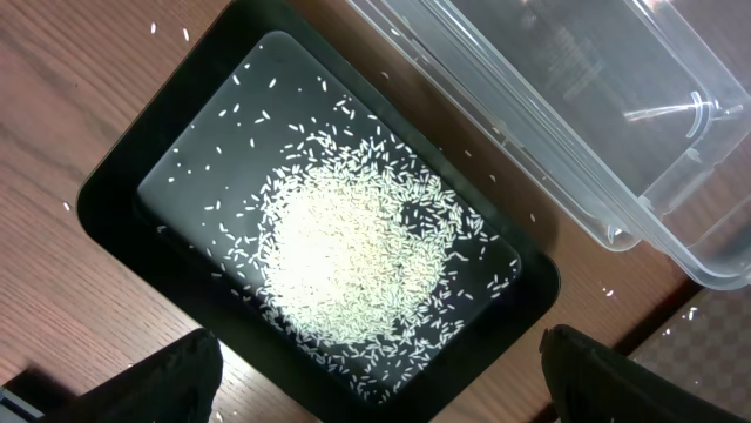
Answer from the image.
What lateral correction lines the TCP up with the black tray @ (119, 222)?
left by 7.0 in
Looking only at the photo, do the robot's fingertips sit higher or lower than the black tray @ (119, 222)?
lower
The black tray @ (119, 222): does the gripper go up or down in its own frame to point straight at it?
down
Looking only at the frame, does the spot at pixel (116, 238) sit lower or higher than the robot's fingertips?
higher
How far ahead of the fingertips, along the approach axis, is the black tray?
6.2 in
